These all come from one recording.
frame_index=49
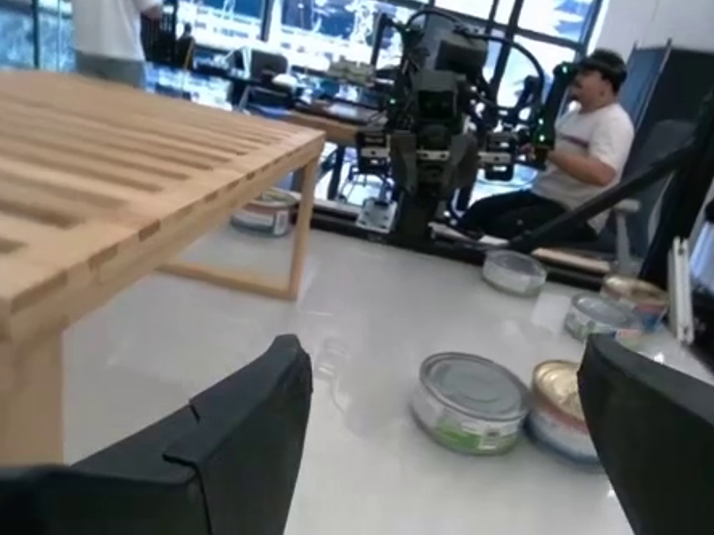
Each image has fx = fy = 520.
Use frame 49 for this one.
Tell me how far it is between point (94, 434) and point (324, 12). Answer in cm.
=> 304.9
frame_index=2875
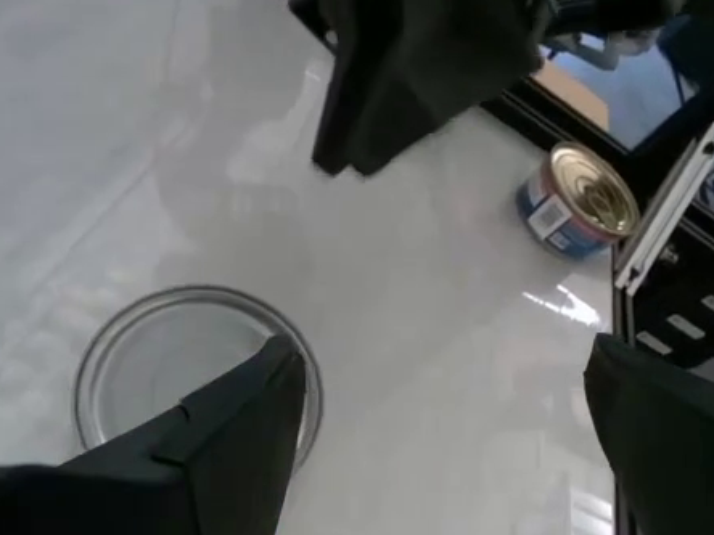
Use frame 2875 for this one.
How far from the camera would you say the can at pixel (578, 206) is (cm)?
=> 35.0
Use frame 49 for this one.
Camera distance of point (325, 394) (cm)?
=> 33.5
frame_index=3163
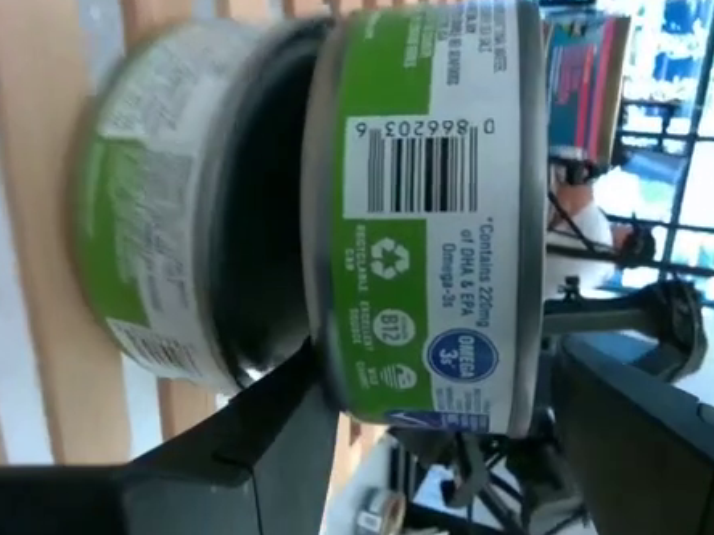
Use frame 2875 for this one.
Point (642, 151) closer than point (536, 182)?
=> no
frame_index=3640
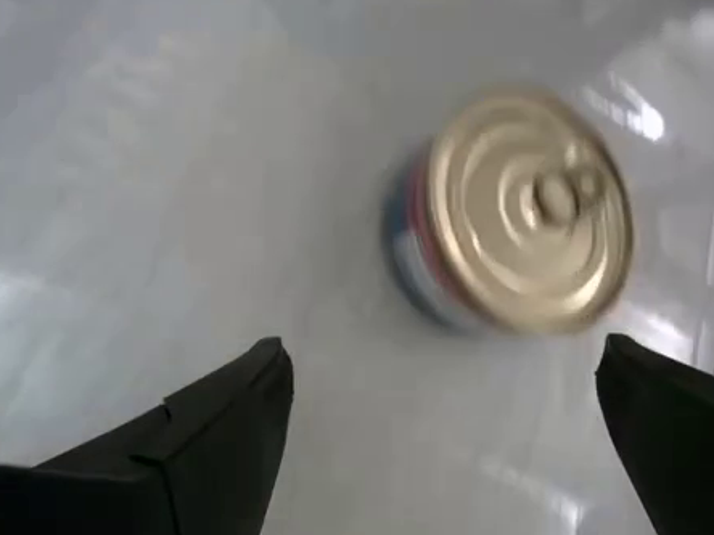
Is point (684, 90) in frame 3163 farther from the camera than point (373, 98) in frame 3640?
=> yes
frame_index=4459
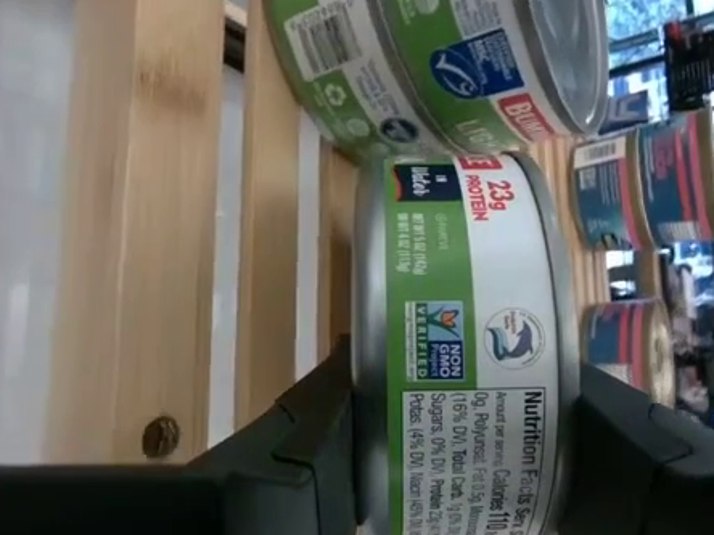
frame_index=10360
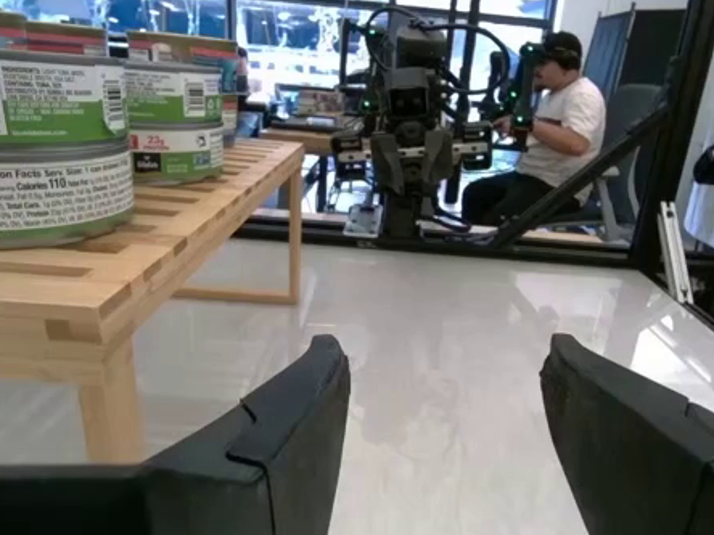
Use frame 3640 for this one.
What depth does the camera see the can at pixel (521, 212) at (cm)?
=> 16.7
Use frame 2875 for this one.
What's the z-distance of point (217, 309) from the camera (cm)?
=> 23.9
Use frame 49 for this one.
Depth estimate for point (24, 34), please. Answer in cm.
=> 308.8
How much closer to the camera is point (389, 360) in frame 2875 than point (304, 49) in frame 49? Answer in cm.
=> 271.6
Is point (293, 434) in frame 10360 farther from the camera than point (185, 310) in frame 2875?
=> no
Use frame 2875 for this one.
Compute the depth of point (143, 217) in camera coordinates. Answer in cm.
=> 25.3
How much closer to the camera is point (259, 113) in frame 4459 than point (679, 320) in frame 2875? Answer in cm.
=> 39.5
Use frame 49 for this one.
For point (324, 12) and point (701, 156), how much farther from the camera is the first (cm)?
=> 226.5
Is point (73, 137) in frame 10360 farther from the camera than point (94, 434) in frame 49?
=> no
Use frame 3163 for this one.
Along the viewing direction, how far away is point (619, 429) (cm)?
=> 7.4
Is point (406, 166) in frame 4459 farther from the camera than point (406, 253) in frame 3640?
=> no
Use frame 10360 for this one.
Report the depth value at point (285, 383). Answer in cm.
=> 8.3
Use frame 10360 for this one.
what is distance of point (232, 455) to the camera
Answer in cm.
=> 6.1
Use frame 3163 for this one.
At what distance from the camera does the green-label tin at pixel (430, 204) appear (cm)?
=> 7.7
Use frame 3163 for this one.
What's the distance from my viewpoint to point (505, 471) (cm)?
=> 50.4
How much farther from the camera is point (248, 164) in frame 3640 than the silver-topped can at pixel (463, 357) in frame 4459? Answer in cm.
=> 10.3
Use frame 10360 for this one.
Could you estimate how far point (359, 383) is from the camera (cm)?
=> 38.5
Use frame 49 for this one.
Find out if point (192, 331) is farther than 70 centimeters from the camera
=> no
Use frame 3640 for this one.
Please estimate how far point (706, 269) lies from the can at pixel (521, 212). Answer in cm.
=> 15.9
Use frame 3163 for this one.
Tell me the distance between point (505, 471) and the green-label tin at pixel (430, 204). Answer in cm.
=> 49.7
